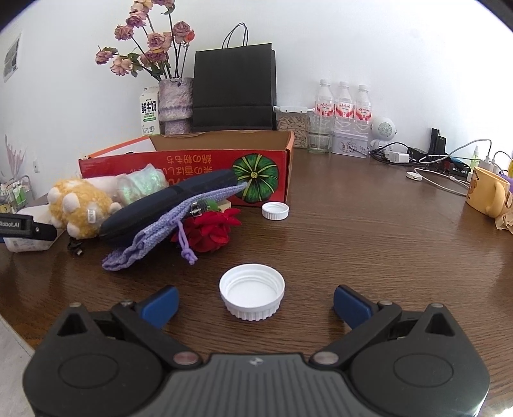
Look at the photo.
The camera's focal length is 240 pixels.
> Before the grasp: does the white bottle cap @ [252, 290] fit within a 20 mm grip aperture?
no
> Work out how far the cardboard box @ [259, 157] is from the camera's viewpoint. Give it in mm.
254 mm
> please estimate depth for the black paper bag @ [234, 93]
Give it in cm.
62.1 cm
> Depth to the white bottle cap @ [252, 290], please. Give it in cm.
14.8 cm
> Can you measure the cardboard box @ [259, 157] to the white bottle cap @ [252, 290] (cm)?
16.0 cm
